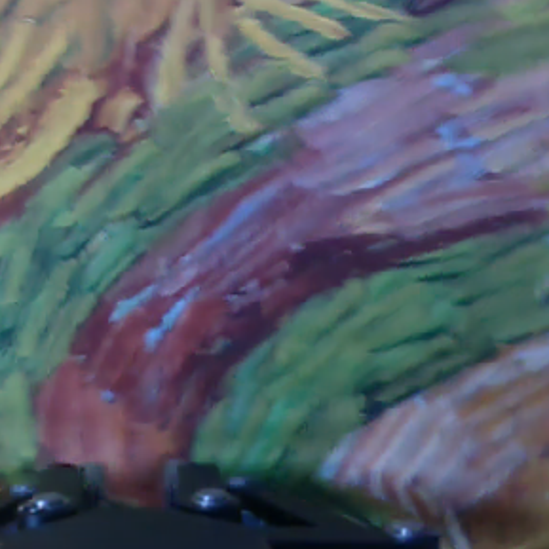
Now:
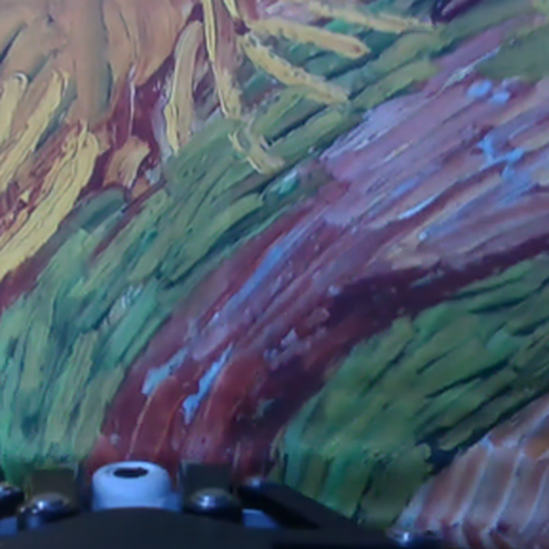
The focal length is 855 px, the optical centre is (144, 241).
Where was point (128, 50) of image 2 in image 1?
[130, 9]
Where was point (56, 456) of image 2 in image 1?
[24, 369]
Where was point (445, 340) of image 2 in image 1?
[391, 304]
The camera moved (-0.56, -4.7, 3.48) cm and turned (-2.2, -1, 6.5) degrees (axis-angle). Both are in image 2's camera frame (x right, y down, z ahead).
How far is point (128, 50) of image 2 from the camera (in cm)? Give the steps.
Match in image 1: (130, 9)
Lens distortion: small
With the camera's turn undone = (130, 9) rotated by (2.2, 1, -6.5) degrees = (116, -24)
Parallax in y = -24 − 50 = -74 px
Pixels from centre = -24 − 241 = -265 px
Depth = (focal length × move down − pixels from centre × move ahead) / parallax = (855 × (-4.7) − (-265) × 3.48) / (-74) = (-4018.5 − (-922.2)) / (-74) = -3096.3 / (-74) = 41.8 cm
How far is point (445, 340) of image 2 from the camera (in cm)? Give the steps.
Match in image 1: (391, 304)
Lens distortion: small
With the camera's turn undone = (391, 304) rotated by (2.2, 1, -6.5) degrees = (411, 242)
Parallax in y = 242 − 340 = -98 px
Pixels from centre = 242 − 241 = 1 px
Depth = (focal length × move down − pixels from centre × move ahead) / parallax = (855 × (-4.7) − 1 × 3.48) / (-98) = (-4018.5 − 3.48) / (-98) = -4021.98 / (-98) = 41.0 cm
